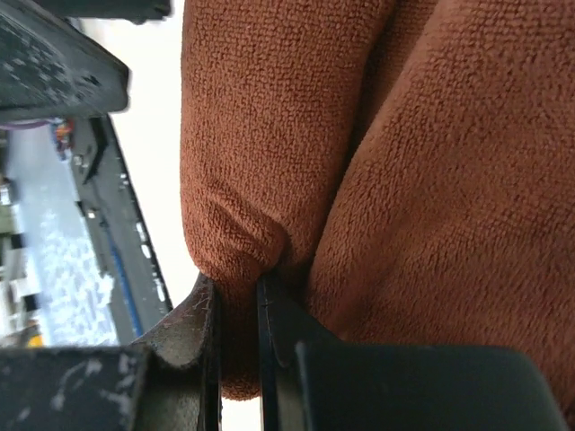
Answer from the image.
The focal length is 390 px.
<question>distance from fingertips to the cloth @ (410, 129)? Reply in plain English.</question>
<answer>Roughly 3.2 in.</answer>
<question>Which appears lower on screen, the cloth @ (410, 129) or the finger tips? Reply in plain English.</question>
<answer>The finger tips are lower in the image.</answer>
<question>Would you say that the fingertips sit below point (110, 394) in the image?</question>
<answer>No.</answer>
